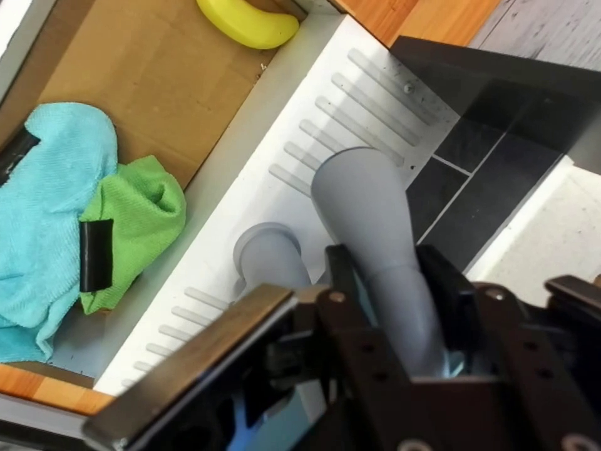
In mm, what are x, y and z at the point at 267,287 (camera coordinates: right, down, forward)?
(-9, 17, 129)

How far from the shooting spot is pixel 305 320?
4.87 inches

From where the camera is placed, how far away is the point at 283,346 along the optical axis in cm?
11.6

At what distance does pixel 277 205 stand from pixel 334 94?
0.283ft

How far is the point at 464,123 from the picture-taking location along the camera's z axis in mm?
330

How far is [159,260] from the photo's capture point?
35.9cm

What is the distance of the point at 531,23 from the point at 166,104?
0.27 meters

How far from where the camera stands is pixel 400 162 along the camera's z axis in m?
0.34

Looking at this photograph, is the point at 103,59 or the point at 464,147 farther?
the point at 103,59

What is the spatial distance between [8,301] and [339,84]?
0.28 meters

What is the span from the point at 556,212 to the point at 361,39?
1176 mm

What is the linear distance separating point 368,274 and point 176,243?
223 mm

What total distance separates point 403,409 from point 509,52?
272 millimetres

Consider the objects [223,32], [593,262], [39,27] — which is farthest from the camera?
[593,262]

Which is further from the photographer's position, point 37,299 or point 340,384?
point 37,299

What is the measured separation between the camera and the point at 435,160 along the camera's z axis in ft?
1.11

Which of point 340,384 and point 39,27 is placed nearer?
point 340,384

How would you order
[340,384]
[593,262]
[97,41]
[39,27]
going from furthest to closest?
[593,262], [97,41], [39,27], [340,384]

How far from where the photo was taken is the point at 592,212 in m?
1.29

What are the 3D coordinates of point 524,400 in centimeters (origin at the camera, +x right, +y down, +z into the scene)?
(3.9, 3.0, 7.8)

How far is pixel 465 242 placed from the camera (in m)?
0.28

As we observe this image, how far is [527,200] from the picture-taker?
25.8cm

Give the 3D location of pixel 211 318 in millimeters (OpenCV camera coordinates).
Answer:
(-69, 72, 355)
